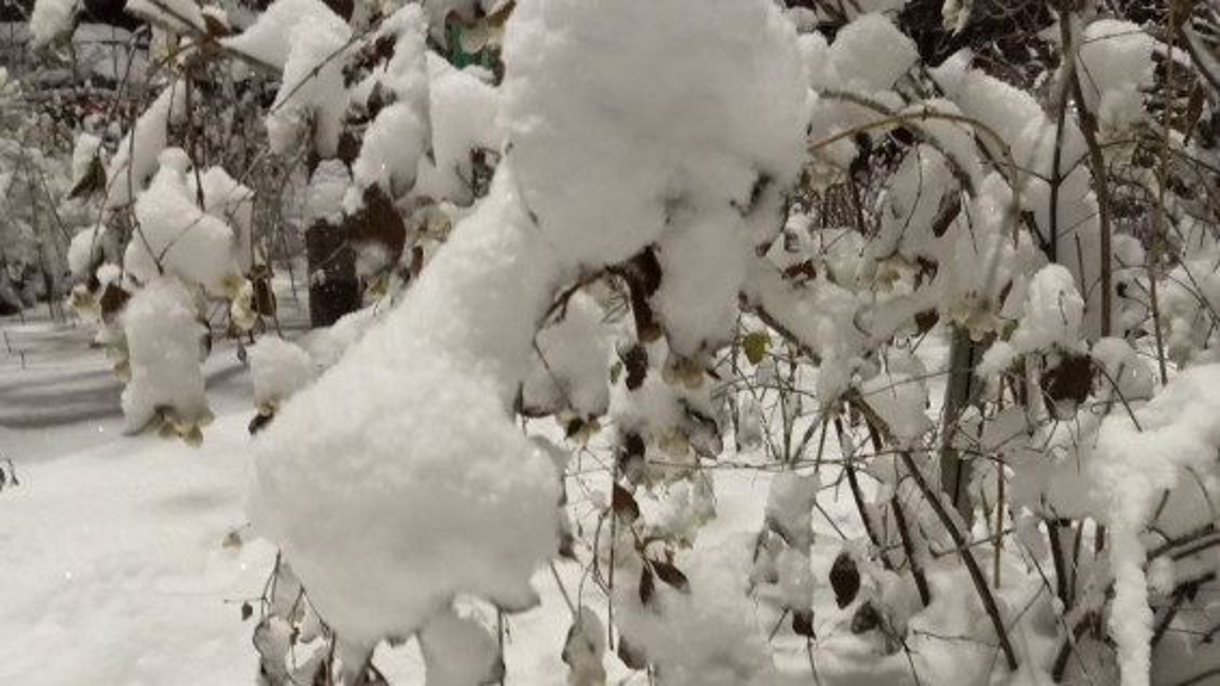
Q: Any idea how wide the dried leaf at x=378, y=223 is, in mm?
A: Roughly 44mm
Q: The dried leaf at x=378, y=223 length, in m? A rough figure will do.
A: Roughly 0.06m
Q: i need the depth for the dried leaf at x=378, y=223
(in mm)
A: Roughly 1284mm
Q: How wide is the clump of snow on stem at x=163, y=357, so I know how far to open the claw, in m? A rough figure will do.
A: Roughly 0.06m
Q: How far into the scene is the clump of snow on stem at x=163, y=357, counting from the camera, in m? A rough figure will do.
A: Roughly 1.40m
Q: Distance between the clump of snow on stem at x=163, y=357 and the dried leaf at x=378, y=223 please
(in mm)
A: Roughly 256mm
